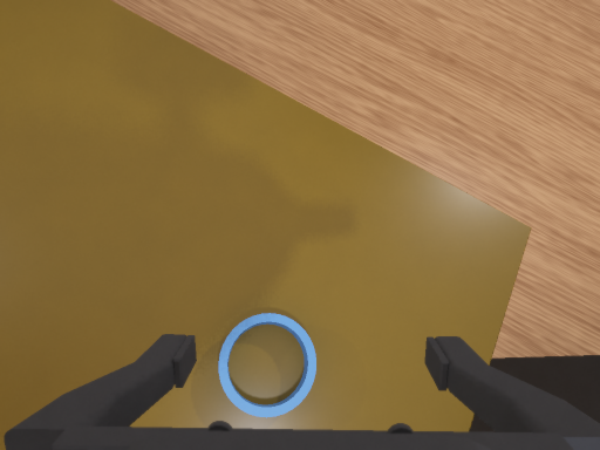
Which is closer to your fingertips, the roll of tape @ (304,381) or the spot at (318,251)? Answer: the roll of tape @ (304,381)
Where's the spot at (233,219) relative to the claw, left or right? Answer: left
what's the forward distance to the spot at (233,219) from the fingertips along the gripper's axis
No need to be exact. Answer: about 12 inches
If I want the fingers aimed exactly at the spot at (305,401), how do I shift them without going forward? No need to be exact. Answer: left: 0 inches; down: 7 inches
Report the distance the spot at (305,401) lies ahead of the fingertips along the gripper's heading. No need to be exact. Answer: about 9 inches
